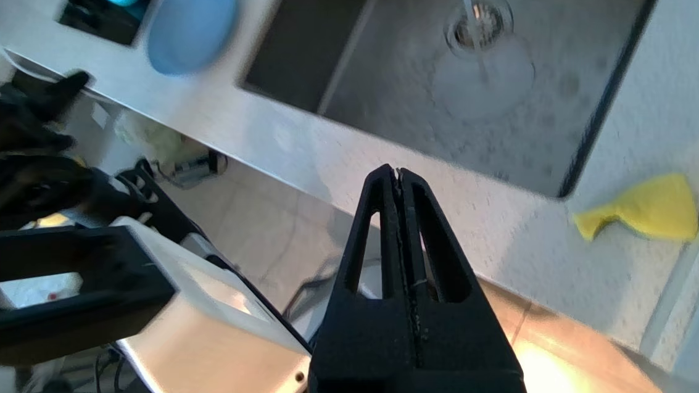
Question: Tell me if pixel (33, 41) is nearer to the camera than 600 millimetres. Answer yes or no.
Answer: no

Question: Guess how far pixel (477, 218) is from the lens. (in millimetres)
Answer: 429 millimetres

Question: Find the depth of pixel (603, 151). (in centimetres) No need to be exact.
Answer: 39 centimetres

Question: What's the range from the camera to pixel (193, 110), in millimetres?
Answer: 660 millimetres

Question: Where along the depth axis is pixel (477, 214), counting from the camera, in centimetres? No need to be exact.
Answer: 43 centimetres

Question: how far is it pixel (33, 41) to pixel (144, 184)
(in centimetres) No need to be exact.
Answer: 58 centimetres

